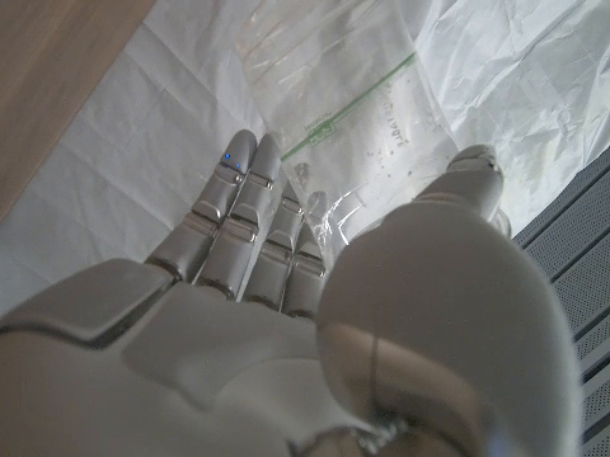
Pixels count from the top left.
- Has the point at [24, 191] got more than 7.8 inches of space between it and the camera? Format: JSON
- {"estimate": true}
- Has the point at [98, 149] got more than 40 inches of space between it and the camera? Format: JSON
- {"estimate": false}
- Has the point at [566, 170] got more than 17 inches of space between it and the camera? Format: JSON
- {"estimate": true}
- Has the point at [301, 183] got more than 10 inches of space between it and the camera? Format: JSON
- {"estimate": false}
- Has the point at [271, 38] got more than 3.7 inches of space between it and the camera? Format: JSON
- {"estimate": true}
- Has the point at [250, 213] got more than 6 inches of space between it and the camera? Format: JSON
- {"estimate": false}
